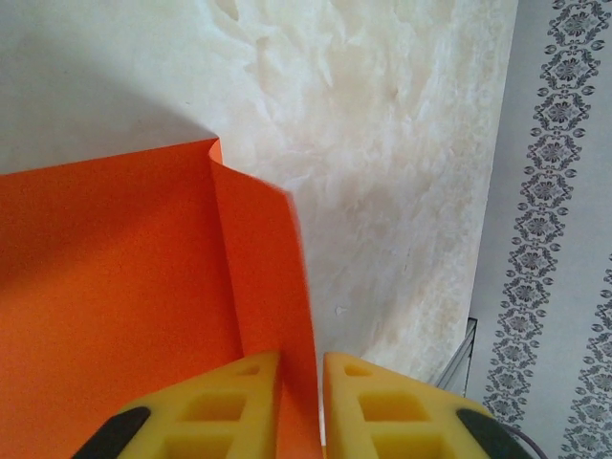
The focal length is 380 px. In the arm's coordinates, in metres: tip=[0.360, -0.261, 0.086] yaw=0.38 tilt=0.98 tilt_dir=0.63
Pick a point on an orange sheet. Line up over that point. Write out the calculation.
Orange sheet: pixel (151, 268)
Going straight down, the gripper lands at: (144, 302)
Offset right in the image: about 0.004 m
Offset up in the image: about 0.011 m
Image right, in the arm's axes = (cos(yaw), sin(yaw)) = (cos(0.38), sin(0.38)) = (0.929, 0.371)
Image up, in the arm's axes = (-sin(yaw), cos(yaw)) = (-0.371, 0.929)
Move = offset right * image right + offset up * image up = 0.004 * (0.929, 0.371) + 0.011 * (-0.371, 0.929) = (0.000, 0.012) m
Goal = tip + move = (0.360, -0.261) + (0.000, 0.012) = (0.360, -0.249) m
Distance to move = sqrt(0.000^2 + 0.012^2) = 0.012 m
Lined up to begin with (within 0.02 m)? 0.012 < 0.02, so yes
